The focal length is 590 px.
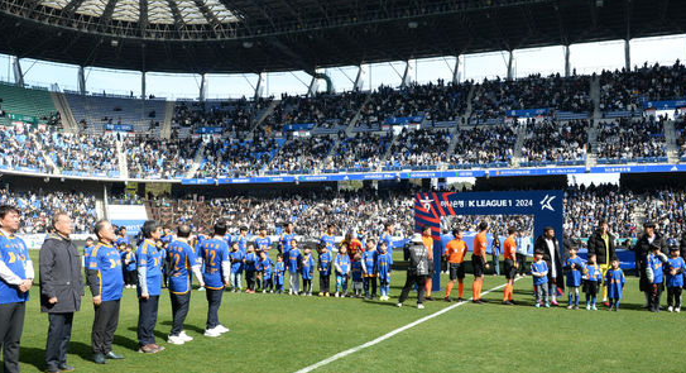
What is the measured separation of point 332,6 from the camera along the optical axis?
43.3 m

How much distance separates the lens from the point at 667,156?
3771 centimetres

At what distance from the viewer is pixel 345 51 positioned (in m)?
51.0

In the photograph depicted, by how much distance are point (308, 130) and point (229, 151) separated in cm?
733

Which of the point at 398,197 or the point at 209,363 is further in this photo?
the point at 398,197

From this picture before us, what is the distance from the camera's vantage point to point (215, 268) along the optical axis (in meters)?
9.54

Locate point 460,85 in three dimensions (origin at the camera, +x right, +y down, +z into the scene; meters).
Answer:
(10.00, -8.60, 50.68)

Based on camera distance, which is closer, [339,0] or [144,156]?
[339,0]

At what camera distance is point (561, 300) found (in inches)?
595

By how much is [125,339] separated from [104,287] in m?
2.25

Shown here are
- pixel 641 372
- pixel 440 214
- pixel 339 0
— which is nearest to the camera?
pixel 641 372

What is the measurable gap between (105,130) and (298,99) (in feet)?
60.2

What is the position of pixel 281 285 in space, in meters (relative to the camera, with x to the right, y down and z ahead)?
(-1.84, 2.92, 17.25)

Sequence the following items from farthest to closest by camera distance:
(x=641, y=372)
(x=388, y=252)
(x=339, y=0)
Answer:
(x=339, y=0)
(x=388, y=252)
(x=641, y=372)

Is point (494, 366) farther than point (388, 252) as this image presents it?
No

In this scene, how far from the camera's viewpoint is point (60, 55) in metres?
52.9

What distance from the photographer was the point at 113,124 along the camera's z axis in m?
55.5

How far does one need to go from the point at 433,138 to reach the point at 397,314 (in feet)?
115

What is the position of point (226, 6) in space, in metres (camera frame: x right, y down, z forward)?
(-8.68, -13.36, 44.00)

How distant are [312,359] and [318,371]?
0.67m

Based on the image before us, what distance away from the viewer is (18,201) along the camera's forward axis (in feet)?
146

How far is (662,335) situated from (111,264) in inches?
350

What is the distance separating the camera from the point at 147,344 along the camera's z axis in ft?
27.5
